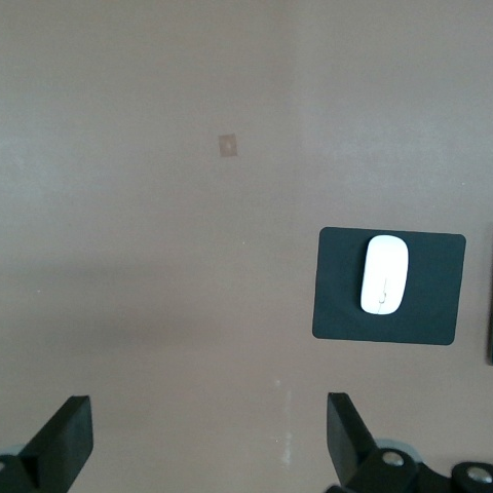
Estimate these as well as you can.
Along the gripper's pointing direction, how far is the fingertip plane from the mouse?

~38.9 centimeters.

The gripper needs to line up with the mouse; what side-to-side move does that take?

Right by 21.9 centimeters.

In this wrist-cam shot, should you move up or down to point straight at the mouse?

Up.

